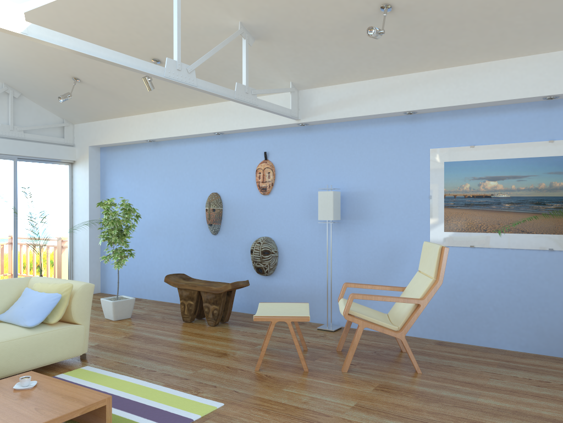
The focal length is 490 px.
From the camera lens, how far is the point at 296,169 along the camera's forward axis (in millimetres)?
5547

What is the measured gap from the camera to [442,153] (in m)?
4.67

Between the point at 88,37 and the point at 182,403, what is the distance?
3.90 meters

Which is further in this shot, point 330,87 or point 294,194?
point 294,194

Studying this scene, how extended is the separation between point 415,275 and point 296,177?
6.15 ft

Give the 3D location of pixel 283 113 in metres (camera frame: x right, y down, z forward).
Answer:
(0.02, -1.01, 5.04)

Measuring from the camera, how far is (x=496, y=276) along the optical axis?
4.42 metres

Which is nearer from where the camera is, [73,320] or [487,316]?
[73,320]

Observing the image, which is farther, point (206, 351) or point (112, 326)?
point (112, 326)

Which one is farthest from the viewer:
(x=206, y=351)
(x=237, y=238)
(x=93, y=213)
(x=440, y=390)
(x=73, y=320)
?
(x=93, y=213)

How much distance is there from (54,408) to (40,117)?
553 centimetres

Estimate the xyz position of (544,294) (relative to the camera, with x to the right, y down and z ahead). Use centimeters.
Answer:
(227, 72, 422)

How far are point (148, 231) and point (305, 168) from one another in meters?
2.64

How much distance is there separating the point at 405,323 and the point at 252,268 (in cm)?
246

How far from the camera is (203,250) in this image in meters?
6.30

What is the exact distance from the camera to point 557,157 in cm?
416

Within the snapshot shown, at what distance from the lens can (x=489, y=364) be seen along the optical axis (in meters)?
3.98

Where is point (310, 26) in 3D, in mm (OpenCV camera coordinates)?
(253, -1624, 4281)

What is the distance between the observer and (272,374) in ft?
12.2

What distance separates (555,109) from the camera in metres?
4.17

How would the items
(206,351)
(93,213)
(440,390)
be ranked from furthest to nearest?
(93,213)
(206,351)
(440,390)

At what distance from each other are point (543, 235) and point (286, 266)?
2.66 metres

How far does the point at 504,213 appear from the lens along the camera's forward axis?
4.38 m
